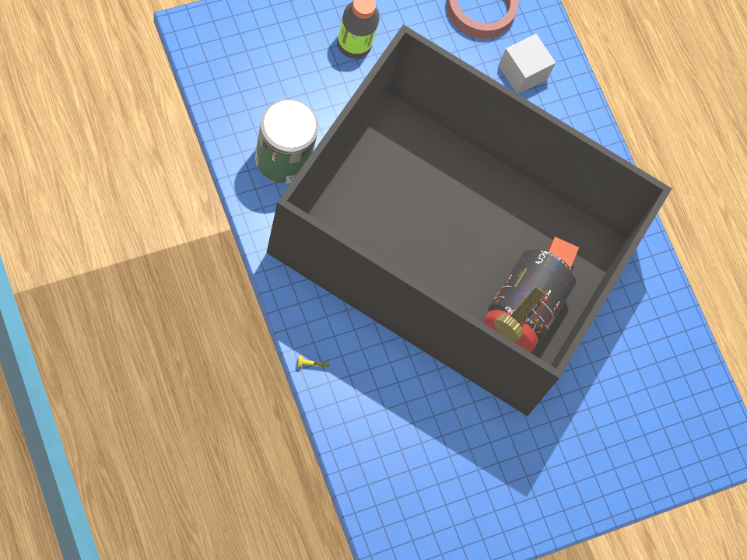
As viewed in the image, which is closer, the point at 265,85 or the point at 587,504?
the point at 587,504

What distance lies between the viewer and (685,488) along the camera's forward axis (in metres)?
2.13

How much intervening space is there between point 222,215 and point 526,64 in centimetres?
85.9

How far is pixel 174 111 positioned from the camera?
118.34 inches

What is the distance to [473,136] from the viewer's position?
7.344 ft

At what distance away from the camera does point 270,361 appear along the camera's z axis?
2.87 meters

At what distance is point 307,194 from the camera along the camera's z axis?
7.031 ft

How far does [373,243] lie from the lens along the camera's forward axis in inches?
86.09

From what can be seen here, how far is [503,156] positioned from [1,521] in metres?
1.07

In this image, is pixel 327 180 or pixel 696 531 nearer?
pixel 327 180

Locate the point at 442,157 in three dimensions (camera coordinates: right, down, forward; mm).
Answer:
(93, -166, 2244)

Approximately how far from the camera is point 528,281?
83.19 inches

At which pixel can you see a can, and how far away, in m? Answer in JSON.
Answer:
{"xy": [285, 139], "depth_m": 2.103}

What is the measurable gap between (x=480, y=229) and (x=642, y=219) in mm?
217

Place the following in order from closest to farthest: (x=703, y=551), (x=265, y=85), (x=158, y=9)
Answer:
(x=265, y=85)
(x=703, y=551)
(x=158, y=9)

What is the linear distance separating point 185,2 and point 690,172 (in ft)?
3.27

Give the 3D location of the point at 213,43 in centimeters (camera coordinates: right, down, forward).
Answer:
(-21.8, -32.2, 225.9)

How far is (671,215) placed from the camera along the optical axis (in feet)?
10.08
